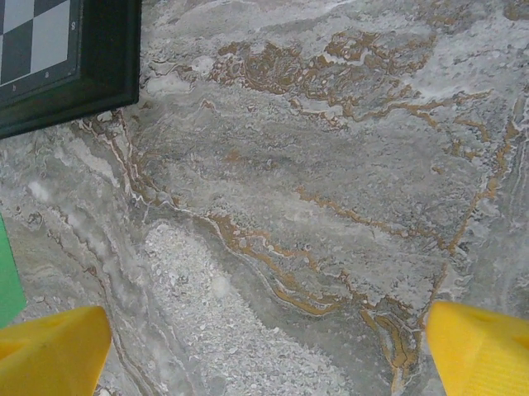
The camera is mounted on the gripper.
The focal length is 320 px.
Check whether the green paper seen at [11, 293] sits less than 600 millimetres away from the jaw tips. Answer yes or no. Yes
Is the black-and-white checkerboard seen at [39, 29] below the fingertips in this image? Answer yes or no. No.
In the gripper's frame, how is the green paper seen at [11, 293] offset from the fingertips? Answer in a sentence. The fingertips will meet the green paper seen at [11, 293] after a gripper-frame move of 222 millimetres to the left, 122 millimetres down and 149 millimetres forward.
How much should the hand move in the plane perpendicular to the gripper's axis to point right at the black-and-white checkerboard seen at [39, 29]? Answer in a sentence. It needs 155 millimetres to the left and 83 millimetres up.
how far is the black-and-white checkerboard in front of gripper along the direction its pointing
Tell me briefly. Approx. 178 millimetres.
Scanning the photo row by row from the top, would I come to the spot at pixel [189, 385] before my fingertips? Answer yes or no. No.
